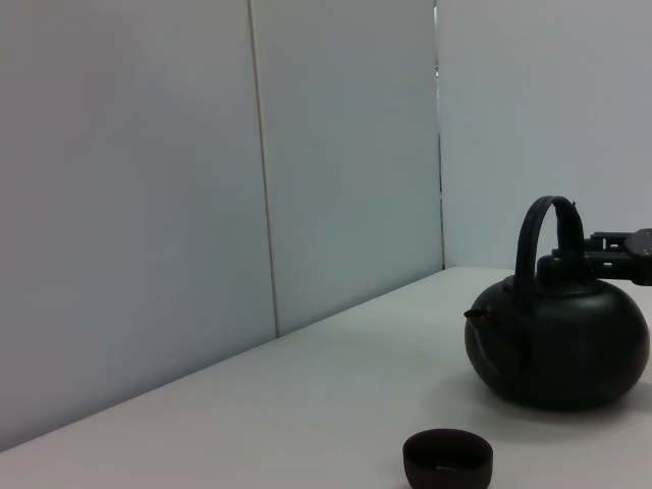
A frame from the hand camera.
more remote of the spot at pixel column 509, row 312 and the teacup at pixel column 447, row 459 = The spot at pixel column 509, row 312
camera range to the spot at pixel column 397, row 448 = 42.3 cm
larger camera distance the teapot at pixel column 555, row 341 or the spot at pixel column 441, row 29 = The spot at pixel column 441, row 29
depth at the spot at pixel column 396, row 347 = 62.7 cm
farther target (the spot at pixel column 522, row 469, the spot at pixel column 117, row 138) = The spot at pixel column 117, row 138
